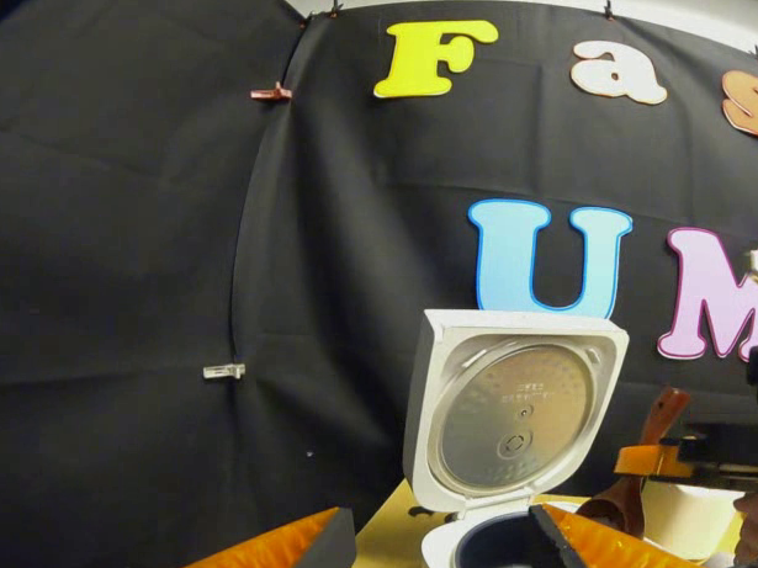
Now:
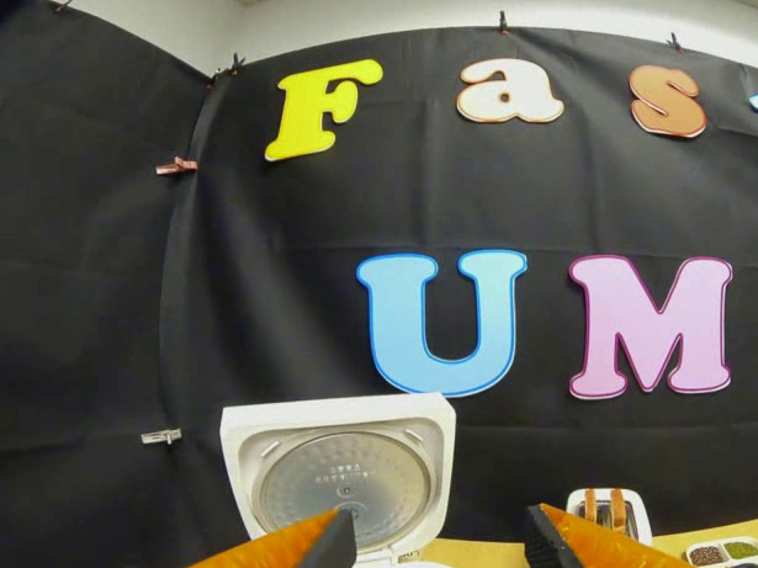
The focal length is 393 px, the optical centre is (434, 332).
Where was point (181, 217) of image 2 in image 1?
[272, 143]
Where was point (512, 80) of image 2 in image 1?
[620, 62]
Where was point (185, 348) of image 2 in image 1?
[262, 278]
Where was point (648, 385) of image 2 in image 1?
[723, 351]
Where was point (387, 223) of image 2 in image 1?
[502, 170]
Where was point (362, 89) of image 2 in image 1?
[478, 45]
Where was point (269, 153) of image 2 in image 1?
[378, 90]
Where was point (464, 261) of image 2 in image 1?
[575, 215]
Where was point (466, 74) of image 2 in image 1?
[578, 49]
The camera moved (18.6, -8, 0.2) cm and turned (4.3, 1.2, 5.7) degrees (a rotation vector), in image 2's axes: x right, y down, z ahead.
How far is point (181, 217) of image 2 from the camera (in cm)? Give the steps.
In image 1: (272, 143)
Lens distortion: too large to triangulate
Depth ≈ 80.3 cm
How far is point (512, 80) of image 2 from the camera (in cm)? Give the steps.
In image 1: (620, 62)
Lens distortion: too large to triangulate
Depth ≈ 71.3 cm
